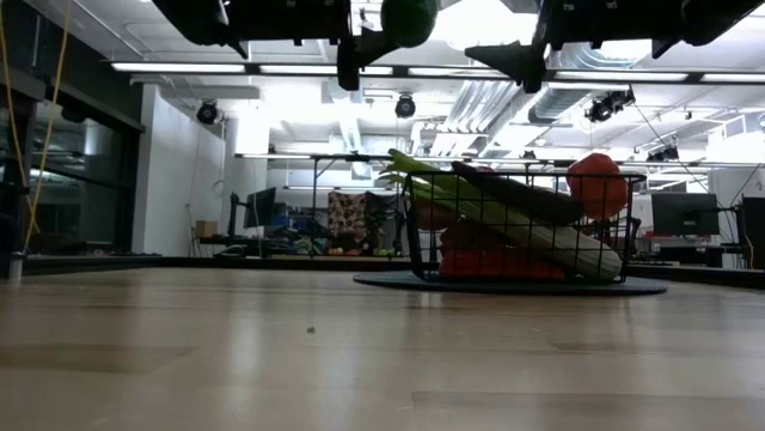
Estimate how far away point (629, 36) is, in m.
0.424
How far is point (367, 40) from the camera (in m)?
0.490
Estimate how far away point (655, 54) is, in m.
0.429
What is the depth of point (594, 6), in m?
0.406
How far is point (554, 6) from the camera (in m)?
0.410
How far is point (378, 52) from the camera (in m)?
0.481
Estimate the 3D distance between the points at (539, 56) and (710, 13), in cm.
16.3
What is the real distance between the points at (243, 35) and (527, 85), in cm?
34.6
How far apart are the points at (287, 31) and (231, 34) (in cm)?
6.2
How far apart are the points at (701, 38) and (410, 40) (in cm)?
32.0
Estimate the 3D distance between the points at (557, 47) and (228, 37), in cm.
37.1
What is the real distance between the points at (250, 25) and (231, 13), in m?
0.024
